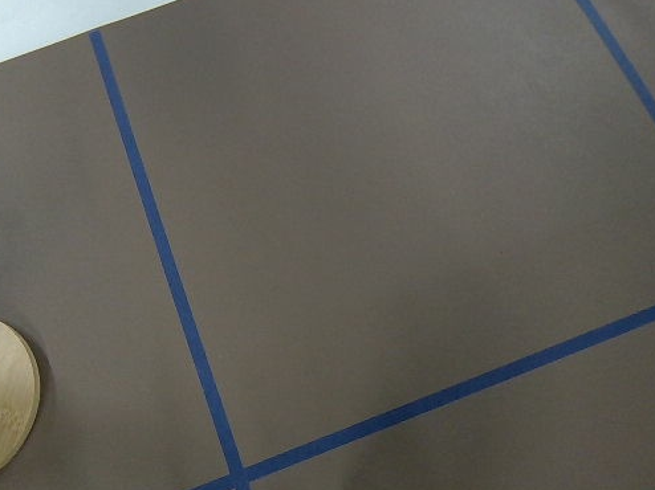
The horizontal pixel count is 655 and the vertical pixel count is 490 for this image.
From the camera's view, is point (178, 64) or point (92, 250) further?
point (178, 64)

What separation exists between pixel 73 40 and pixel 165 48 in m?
0.085

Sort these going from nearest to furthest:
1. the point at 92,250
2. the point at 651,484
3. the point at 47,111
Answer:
1. the point at 651,484
2. the point at 92,250
3. the point at 47,111

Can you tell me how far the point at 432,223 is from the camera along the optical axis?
0.478 meters

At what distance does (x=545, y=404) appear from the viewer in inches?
17.03

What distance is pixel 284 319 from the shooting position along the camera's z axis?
45.7 cm

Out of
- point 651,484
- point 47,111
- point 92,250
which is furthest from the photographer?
point 47,111

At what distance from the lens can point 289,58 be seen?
529mm

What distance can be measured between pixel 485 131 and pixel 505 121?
0.061 ft

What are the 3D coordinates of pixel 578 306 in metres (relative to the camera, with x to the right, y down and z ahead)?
(0.182, 0.045, 0.454)

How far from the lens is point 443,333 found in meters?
0.450

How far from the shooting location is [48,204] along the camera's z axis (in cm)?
49.2

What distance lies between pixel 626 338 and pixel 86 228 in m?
0.414

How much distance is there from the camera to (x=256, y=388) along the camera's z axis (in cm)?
44.1

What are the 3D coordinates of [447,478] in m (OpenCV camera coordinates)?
(0.082, 0.159, 0.418)

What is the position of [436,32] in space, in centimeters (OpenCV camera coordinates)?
(9.2, -18.0, 53.2)

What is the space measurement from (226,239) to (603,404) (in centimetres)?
29.8

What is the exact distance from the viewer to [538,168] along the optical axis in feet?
1.605

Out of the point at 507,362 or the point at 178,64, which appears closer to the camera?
the point at 507,362

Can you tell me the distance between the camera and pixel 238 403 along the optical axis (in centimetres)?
43.8

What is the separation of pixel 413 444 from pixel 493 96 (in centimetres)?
28.3

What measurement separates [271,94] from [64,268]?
0.218 metres

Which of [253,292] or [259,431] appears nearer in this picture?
[259,431]
